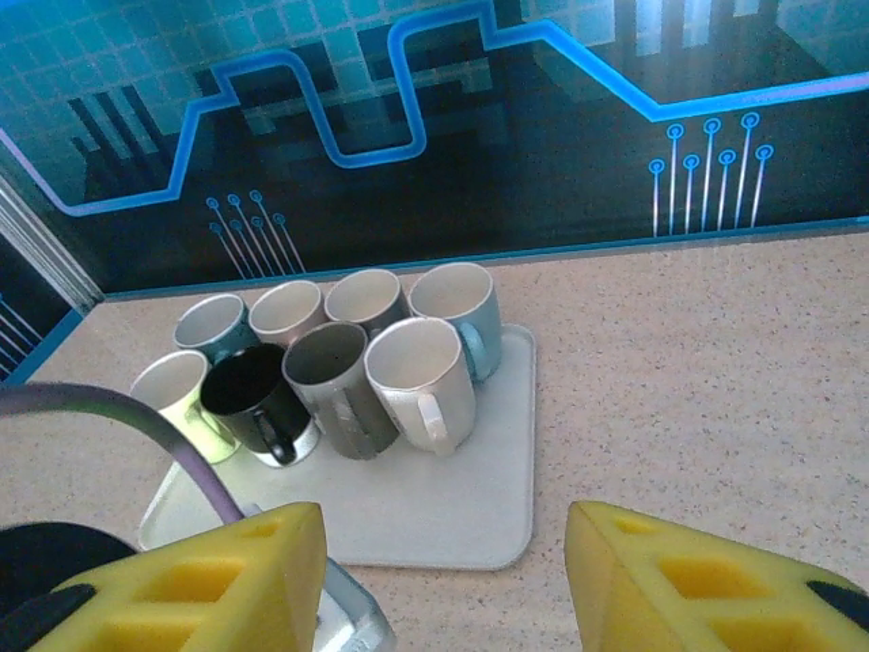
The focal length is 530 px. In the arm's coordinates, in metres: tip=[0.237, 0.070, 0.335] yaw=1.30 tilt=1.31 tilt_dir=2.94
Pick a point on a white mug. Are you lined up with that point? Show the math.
White mug: at (429, 406)
Where the gripper would land if lowered straight down: below the image
Offset right in the image ≈ -0.066 m
Offset up in the image ≈ 0.226 m
Image right, in the arm's axes = (cos(yaw), sin(yaw)) = (cos(1.30), sin(1.30)) = (0.267, 0.964)
Image up, in the arm's axes = (-sin(yaw), cos(yaw)) = (-0.964, 0.267)
Move = offset right · image right + offset up · image up = -0.066 · (0.267, 0.964) + 0.226 · (-0.964, 0.267) = (-0.235, -0.003) m
Goal = tip + move = (0.237, 0.070) + (-0.235, -0.003) = (0.002, 0.067) m
Distance to move = √((-0.235)² + (-0.003)²) = 0.235 m
Lined up (within 0.02 m)? 0.235 ≥ 0.02, so no
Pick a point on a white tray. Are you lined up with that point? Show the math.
White tray: at (405, 508)
Where the gripper would land if lowered straight down: below the image
Offset right in the image ≈ -0.113 m
Offset up in the image ≈ 0.199 m
Image right, in the arm's axes = (cos(yaw), sin(yaw)) = (cos(1.30), sin(1.30)) = (0.267, 0.964)
Image up, in the arm's axes = (-sin(yaw), cos(yaw)) = (-0.964, 0.267)
Move = offset right · image right + offset up · image up = -0.113 · (0.267, 0.964) + 0.199 · (-0.964, 0.267) = (-0.222, -0.056) m
Goal = tip + move = (0.237, 0.070) + (-0.222, -0.056) = (0.015, 0.014) m
Distance to move = √((-0.222)² + (-0.056)²) = 0.229 m
Lined up (within 0.02 m)? 0.229 ≥ 0.02, so no
